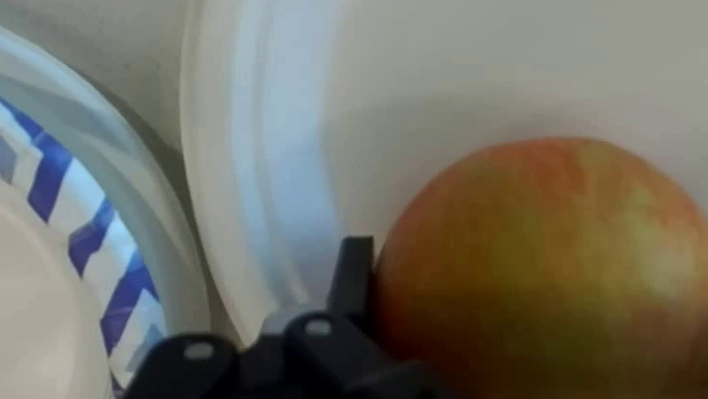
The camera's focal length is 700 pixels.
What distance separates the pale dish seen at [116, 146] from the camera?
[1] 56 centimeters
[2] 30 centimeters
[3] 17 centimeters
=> 3
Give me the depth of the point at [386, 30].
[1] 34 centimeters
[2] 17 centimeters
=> 2
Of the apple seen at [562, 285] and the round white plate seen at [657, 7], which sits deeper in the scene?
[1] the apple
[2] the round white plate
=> 2
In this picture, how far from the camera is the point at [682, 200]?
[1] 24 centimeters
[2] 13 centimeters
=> 2
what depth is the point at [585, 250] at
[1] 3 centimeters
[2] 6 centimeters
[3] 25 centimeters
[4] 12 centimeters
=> 4
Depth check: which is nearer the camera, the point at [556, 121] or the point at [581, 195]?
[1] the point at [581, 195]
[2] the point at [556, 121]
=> 1
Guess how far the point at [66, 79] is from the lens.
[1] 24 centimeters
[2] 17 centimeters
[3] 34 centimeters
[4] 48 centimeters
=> 2
